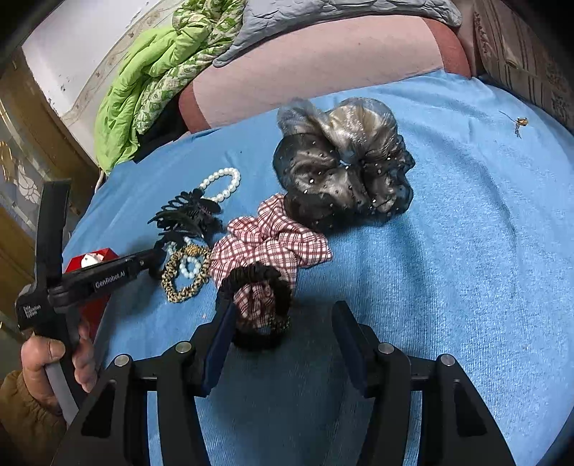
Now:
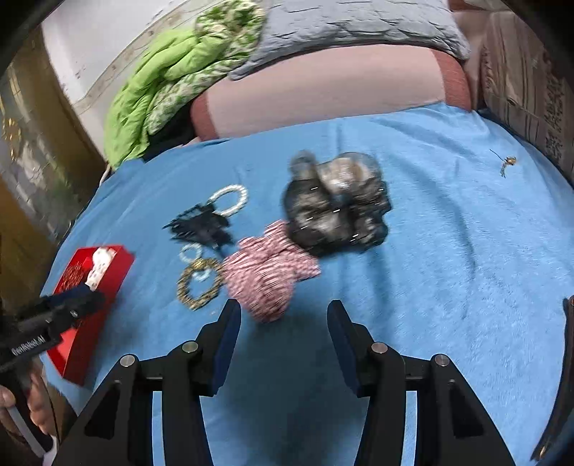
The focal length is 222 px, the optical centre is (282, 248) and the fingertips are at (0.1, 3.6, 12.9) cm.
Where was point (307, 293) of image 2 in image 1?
[318, 283]
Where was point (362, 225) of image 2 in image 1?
[381, 188]
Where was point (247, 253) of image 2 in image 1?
[238, 237]
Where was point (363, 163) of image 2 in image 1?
[374, 109]
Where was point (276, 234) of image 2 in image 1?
[271, 211]
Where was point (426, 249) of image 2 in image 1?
[456, 216]
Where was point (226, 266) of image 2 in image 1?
[213, 254]
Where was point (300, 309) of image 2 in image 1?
[310, 303]
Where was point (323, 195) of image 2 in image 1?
[326, 151]
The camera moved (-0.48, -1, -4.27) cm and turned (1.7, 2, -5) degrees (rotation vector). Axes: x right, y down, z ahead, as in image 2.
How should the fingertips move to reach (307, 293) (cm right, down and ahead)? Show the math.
In image 1: (318, 283)
Lens distortion: small
With the camera's turn undone = (318, 283) rotated by (-1.7, -2, 5) degrees = (307, 292)
Parallax in y = 292 − 293 = -1 px, too small to triangulate
Depth by eye ≈ 18.7 cm
Right of the camera = (x − centre x) × depth / focal length = (307 − 282) × 18.7 / 222 = 2.1 cm
Down from the camera = (y − centre y) × depth / focal length = (293 − 248) × 18.7 / 222 = 3.8 cm
Offset = (right, down, depth) − fingertips = (2.1, 3.8, 18.7) − (0.1, 3.6, 12.9) = (2.0, 0.2, 5.8) cm
Is that point where the fingertips would close? no
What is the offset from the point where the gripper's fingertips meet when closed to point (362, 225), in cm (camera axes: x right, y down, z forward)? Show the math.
In image 1: (381, 188)
Lens distortion: too large to triangulate
Depth by eye ≈ 17.0 cm
Right of the camera ≈ 6.4 cm
Down from the camera ≈ -1.9 cm
Offset = (right, down, depth) − fingertips = (6.4, -1.9, 17.0) − (0.1, 3.6, 12.9) = (6.3, -5.5, 4.1) cm
Is that point where the fingertips would close? no
